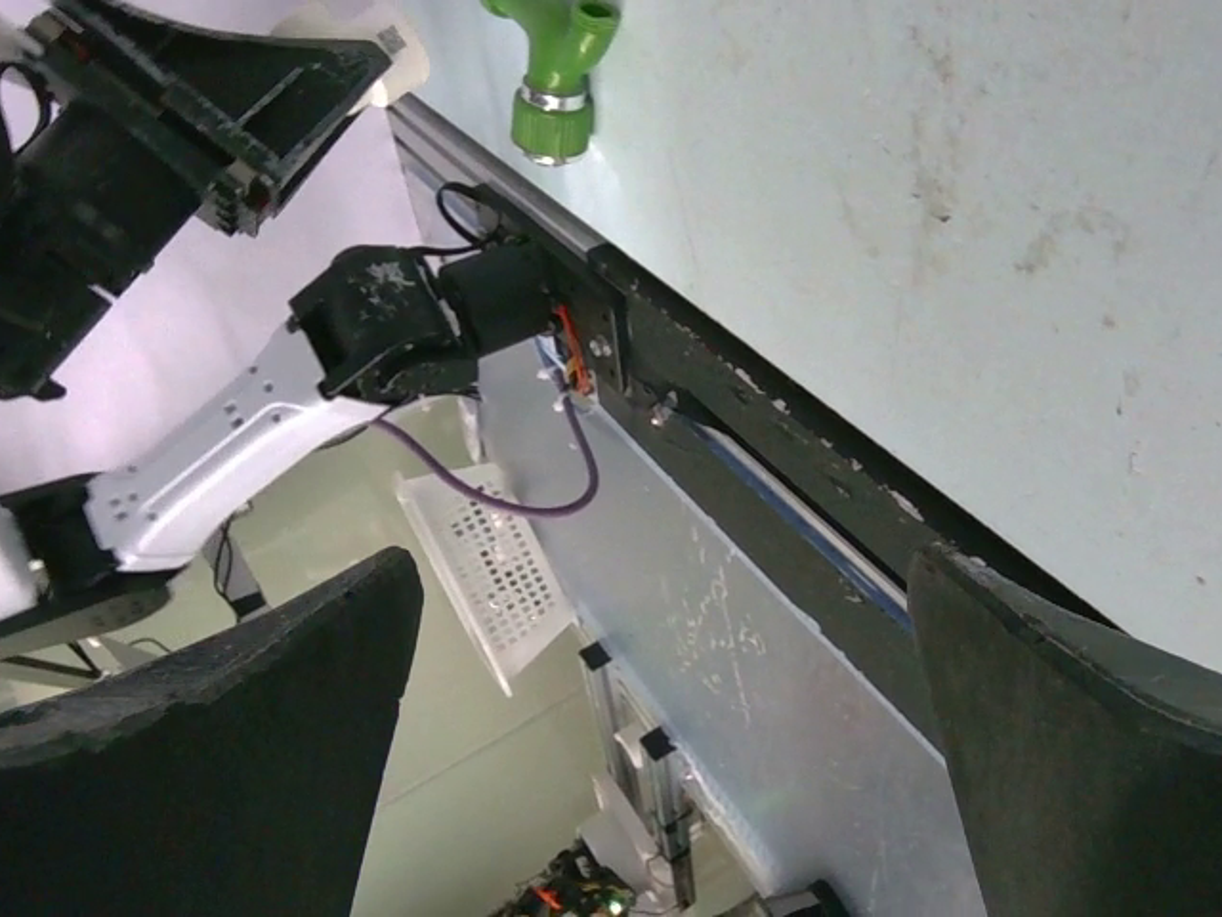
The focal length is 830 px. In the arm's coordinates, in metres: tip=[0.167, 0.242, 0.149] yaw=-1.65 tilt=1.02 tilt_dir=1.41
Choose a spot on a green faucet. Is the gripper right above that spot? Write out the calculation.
Green faucet: at (556, 58)
Spot straight below the gripper: (1157, 306)
Offset right in the picture ≈ -0.273 m
Offset up in the picture ≈ -0.021 m, after correcting for the viewing angle (in raw pixels, the point is above the landing spot)
Picture right, in the arm's axes = (cos(yaw), sin(yaw)) = (cos(-1.65), sin(-1.65)) = (-0.079, -0.997)
Picture up, in the arm's axes = (-sin(yaw), cos(yaw)) = (0.997, -0.079)
Move = offset right · picture right + offset up · picture up = -0.273 · (-0.079, -0.997) + (-0.021) · (0.997, -0.079) = (0.001, 0.274) m
Target = tip + move = (0.167, 0.242) + (0.001, 0.274) = (0.168, 0.516) m
Length of the move = √(0.001² + 0.274²) = 0.274 m
Lined up (within 0.02 m)? 0.274 ≥ 0.02, so no
